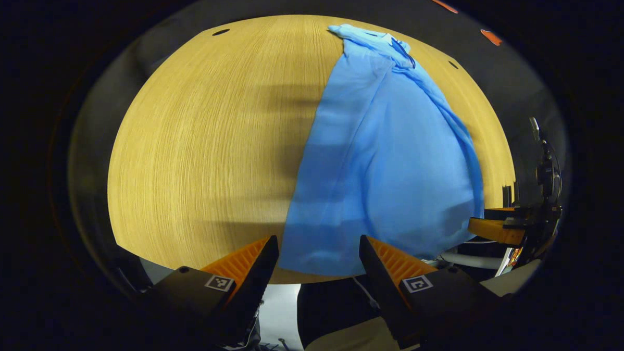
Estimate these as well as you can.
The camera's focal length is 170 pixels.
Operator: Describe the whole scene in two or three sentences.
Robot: A wide-angle camera looks down on a light wood-grain table with a large piece of blue fabric spread over its right side. Two black and orange gripper fingers reach in from the bottom edge, and another black and orange device is at the right. The corners of the view are dark.
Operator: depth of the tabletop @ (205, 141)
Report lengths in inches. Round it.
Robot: 7 inches
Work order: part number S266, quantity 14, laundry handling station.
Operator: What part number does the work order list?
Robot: The work order lists part number S266.
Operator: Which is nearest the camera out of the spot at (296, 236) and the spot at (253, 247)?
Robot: the spot at (253, 247)
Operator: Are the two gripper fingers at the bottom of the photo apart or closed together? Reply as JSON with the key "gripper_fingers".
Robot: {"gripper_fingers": "apart"}
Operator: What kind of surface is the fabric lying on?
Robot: It is lying on a light wood-grain tabletop.
